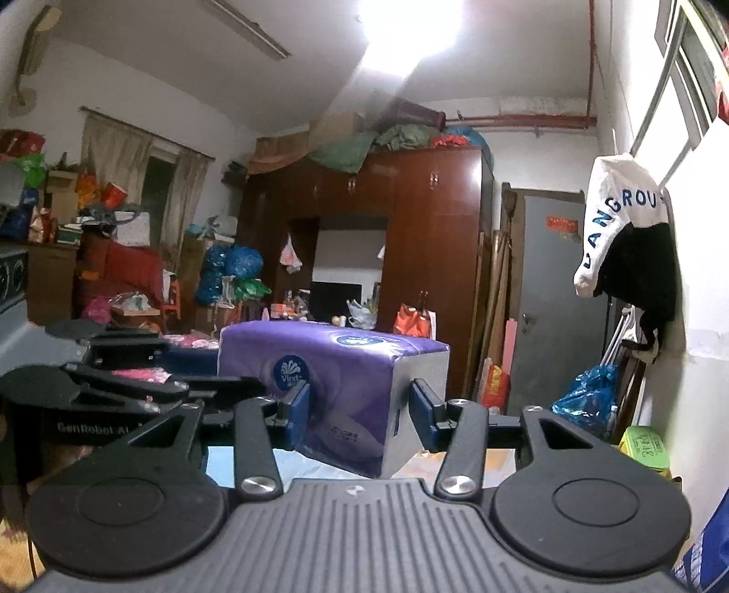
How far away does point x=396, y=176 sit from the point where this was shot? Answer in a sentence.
Point x=396, y=176 is at a depth of 2.75 meters.
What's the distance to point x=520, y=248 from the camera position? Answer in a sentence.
Relative to the camera, point x=520, y=248 sits at a depth of 2.57 meters.
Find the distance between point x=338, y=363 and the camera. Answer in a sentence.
Point x=338, y=363 sits 0.13 meters from the camera.
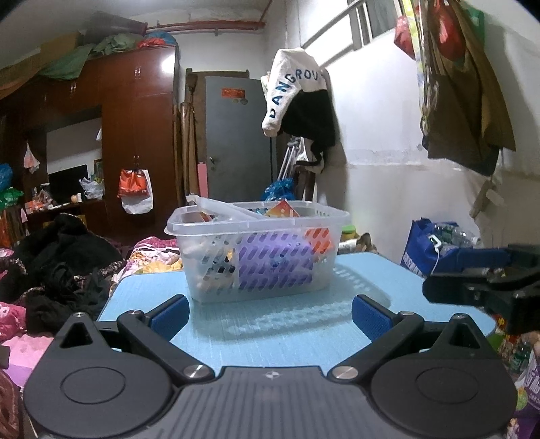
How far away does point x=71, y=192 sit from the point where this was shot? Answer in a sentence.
Point x=71, y=192 is at a depth of 2.15 meters.
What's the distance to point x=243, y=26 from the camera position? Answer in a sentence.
Relative to the camera, point x=243, y=26 sits at a depth of 2.34 meters.
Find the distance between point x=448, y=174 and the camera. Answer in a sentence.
Point x=448, y=174 sits 0.73 meters from the camera.
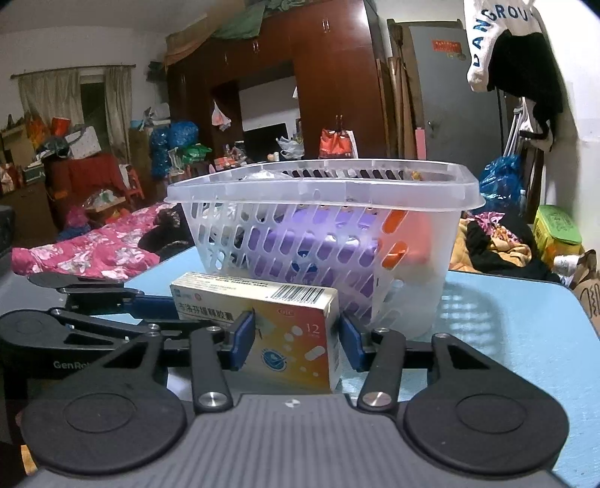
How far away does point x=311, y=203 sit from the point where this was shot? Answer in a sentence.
Point x=311, y=203 is at a depth of 0.18 meters.
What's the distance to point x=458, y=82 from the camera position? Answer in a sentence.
Relative to the camera, point x=458, y=82 sits at a depth of 1.86 meters.
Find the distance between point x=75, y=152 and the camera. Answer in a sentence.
Point x=75, y=152 sits 2.13 meters from the camera.
